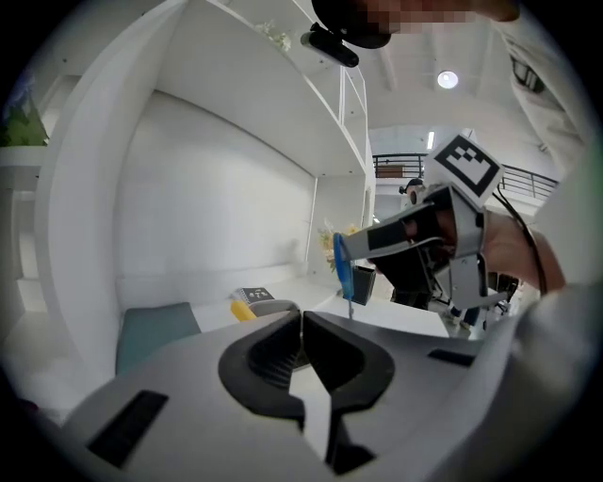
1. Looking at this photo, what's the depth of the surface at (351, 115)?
53.5 cm
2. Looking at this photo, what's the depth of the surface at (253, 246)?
46.3 cm
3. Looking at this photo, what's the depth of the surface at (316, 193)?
68.7 cm
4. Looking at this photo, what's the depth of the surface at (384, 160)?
371.7 cm
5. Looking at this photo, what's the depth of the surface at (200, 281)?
31.6 cm
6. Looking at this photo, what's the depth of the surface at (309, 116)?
28.4 cm
